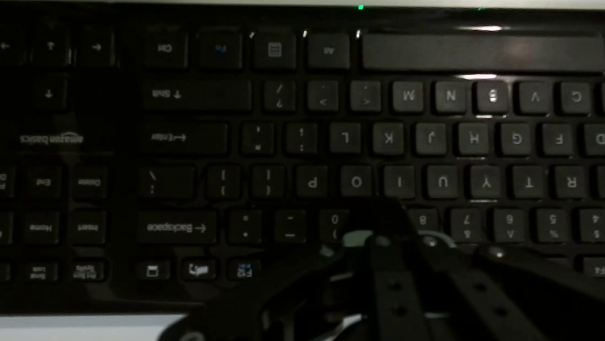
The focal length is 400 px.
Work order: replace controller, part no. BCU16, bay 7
Given the point at 418,339 and the point at 169,212, return the one closer to the camera. Answer: The point at 418,339.
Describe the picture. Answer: A black Amazon Basics keyboard is seen upside down on a pale surface, with a dark gripper reaching over its number row.
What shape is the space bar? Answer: Long, narrow rectangle
Quick sanity check: the point at 502,11 more than 0.11 m out from the camera? Answer: Yes.
Tell me the distance between the keyboard @ 194,96 and the point at 347,184. (Unit: metres) Answer: 0.076 m.
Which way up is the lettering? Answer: The lettering appears upside down.
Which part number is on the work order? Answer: The part number is BCU16.
How far from the camera would you say the keyboard @ 194,96 is? (Unit: metres) Answer: 0.175 m.
